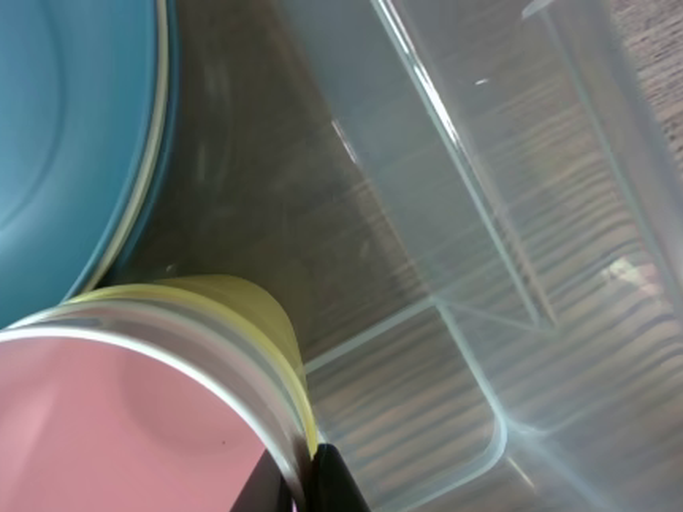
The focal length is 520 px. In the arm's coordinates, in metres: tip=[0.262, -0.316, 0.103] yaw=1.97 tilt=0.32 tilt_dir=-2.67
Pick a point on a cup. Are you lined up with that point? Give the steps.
Cup: at (68, 444)
Where the gripper would land: (311, 333)
Error right in the picture: about -0.061 m
Error up in the picture: about -0.012 m
Picture right, in the arm's axes = (cos(yaw), sin(yaw)) = (cos(1.97), sin(1.97)) = (-0.389, 0.921)
Picture up, in the arm's axes = (-sin(yaw), cos(yaw)) = (-0.921, -0.389)
Move = error right * picture right + error up * picture up = -0.061 * (-0.389, 0.921) + (-0.012) * (-0.921, -0.389) = (0.035, -0.052) m
Target = tip + move = (0.262, -0.316) + (0.035, -0.052) = (0.297, -0.368) m
Distance to move = sqrt(0.035^2 + (-0.052)^2) = 0.063 m
Lined up (within 0.02 m)? 0.063 >= 0.02, so no
